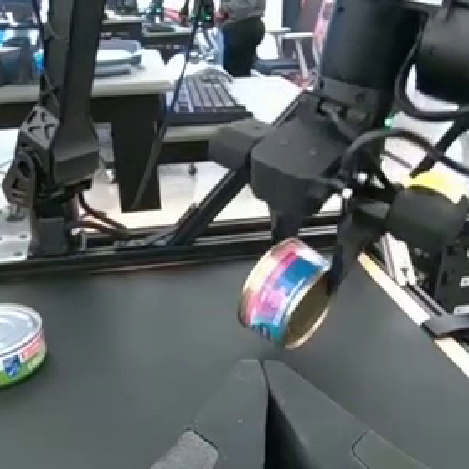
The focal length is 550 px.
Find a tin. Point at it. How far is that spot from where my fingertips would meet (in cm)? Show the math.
Where the fingertips would meet: pixel (259, 395), depth ~ 11.0 cm
Tin: pixel (280, 293), depth ~ 41.7 cm
Forward = object depth - fingertip depth = 41.7 - 11.0 = 30.7 cm
Right of the fingertips ~ 4.5 cm
Down from the fingertips ~ -2.4 cm
Total distance = sqrt(forward**2 + right**2 + down**2) = sqrt(30.7**2 + 4.5**2 + (-2.4)**2) = 31.1 cm
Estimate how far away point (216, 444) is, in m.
0.071
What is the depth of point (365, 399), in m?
0.414
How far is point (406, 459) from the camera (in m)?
0.067
